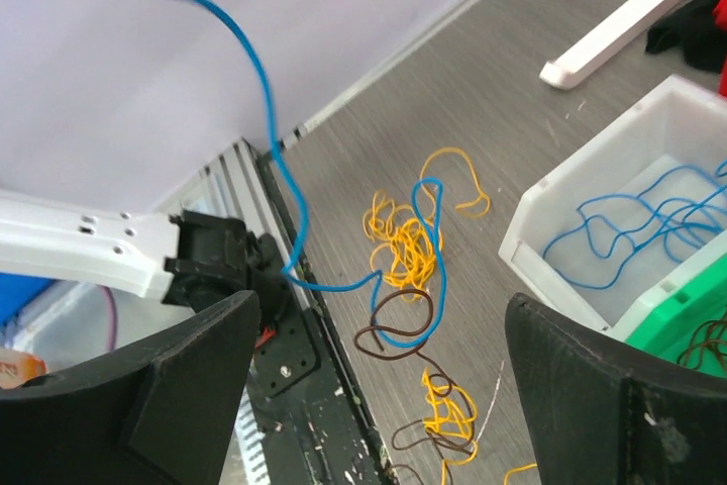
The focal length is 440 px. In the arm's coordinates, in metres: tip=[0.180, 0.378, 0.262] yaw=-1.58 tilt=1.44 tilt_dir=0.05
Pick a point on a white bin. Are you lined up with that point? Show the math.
White bin: at (686, 126)
Spot straight below the gripper: (517, 421)
Gap right in the image: about 0.169 m
Gap up in the image: about 0.188 m
Image right, in the arm's axes = (cos(yaw), sin(yaw)) = (cos(-1.58), sin(-1.58)) = (-0.009, -1.000)
Image up, in the arm's axes = (-sin(yaw), cos(yaw)) = (1.000, -0.009)
Move = gap right * image right + gap up * image up = 0.169 * (-0.009, -1.000) + 0.188 * (1.000, -0.009) = (0.186, -0.171) m
New position = tip + move = (0.180, 0.378) + (0.186, -0.171) = (0.366, 0.207) m
Length of the move = sqrt(0.186^2 + (-0.171)^2) = 0.253 m
Lined up (within 0.02 m)? 0.253 >= 0.02, so no
